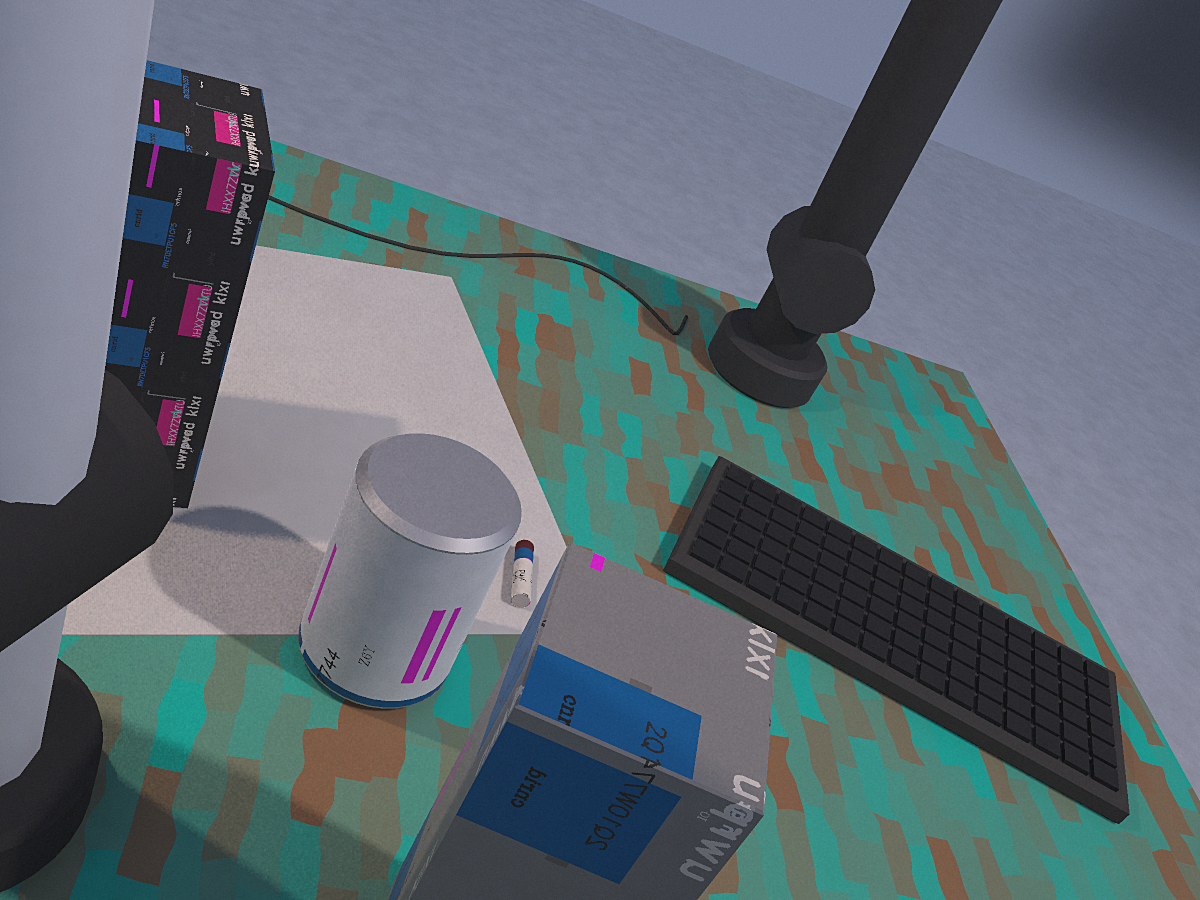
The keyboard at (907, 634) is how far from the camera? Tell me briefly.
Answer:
Close to 71.4 centimetres.
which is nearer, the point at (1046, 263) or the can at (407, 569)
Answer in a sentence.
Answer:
The can at (407, 569) is the nearer one.
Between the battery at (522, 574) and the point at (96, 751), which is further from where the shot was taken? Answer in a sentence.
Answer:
The battery at (522, 574) is deeper.
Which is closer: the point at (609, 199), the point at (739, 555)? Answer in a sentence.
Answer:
The point at (739, 555) is the nearer one.
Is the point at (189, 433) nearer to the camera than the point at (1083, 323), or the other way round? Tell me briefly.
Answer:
The point at (189, 433), by the look of it.
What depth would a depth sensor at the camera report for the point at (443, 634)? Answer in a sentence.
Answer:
It's about 51.2 centimetres away.
